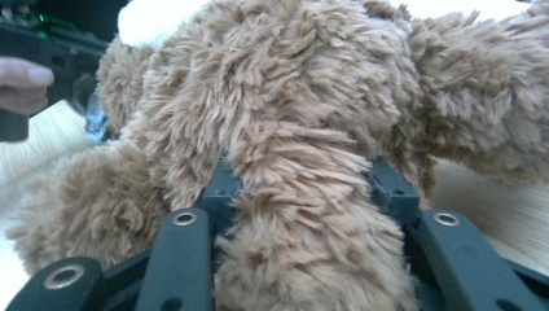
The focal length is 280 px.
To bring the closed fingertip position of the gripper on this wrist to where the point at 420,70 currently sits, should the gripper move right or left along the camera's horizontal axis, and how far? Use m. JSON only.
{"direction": "right", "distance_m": 0.037}

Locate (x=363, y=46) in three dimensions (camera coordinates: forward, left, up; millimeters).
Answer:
(81, -26, 31)

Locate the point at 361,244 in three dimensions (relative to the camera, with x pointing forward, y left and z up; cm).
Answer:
(6.4, -2.0, -2.0)

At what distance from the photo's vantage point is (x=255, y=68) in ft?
0.270

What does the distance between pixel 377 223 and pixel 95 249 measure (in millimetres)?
88

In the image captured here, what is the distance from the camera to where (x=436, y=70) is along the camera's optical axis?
8.6 centimetres

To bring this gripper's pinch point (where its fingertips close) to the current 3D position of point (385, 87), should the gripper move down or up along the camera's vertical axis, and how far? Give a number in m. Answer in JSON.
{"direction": "up", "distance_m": 0.026}

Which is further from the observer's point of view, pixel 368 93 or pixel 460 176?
pixel 460 176

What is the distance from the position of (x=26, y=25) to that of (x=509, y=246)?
33.6cm

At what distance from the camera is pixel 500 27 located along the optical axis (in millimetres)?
83

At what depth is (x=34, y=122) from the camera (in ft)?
1.434

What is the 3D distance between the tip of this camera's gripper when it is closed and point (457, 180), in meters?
0.100

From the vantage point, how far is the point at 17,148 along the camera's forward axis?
378 mm

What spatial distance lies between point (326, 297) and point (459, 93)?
70mm

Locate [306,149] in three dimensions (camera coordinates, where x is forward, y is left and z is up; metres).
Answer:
(0.075, -0.009, 0.001)

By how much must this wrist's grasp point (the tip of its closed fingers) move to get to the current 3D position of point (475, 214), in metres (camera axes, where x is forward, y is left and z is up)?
(0.025, -0.091, -0.023)

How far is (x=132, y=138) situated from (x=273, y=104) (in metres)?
0.064

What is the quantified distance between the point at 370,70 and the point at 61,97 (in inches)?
10.60

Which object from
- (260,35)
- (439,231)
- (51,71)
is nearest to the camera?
(439,231)

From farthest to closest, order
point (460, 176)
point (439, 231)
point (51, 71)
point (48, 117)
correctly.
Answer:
1. point (48, 117)
2. point (51, 71)
3. point (460, 176)
4. point (439, 231)

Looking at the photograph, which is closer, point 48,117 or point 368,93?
point 368,93

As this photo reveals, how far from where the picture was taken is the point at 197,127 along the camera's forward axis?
0.088 meters

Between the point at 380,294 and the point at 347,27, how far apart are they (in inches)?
2.77

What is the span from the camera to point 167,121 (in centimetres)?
9.5

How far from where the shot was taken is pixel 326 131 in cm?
7.7

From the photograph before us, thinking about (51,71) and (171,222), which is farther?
(51,71)

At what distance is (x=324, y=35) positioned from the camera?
81 millimetres
